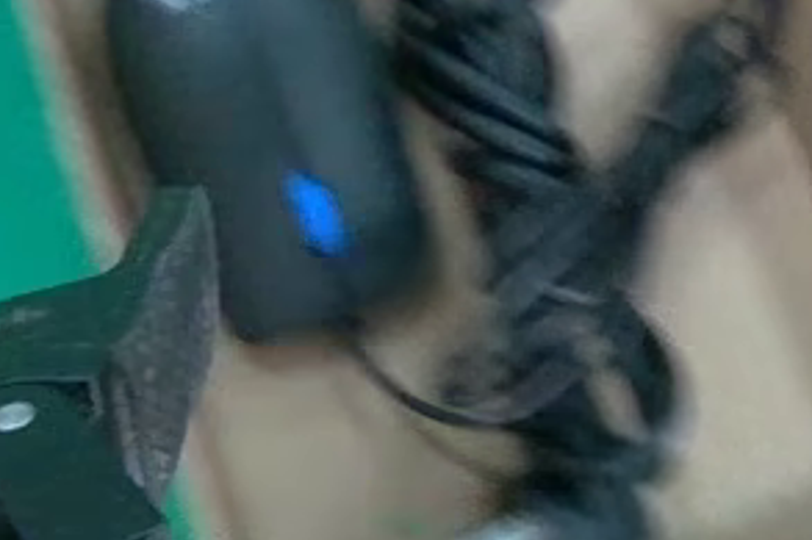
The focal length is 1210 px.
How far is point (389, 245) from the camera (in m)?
0.292
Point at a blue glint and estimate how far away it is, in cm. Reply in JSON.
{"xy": [309, 198], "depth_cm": 28.4}
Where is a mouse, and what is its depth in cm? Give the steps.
Pixel: (245, 42)
Edges: (148, 165), (386, 65)
Size in pixels = √((386 − 148)² + (165 − 65)²) = 258 px
Physical size ≈ 6.3 cm
Depth = focal length × physical size ÷ size in pixels = 1210 × 6.3 ÷ 258 = 29.5 cm
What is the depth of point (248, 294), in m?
0.285
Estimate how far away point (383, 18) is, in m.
0.322
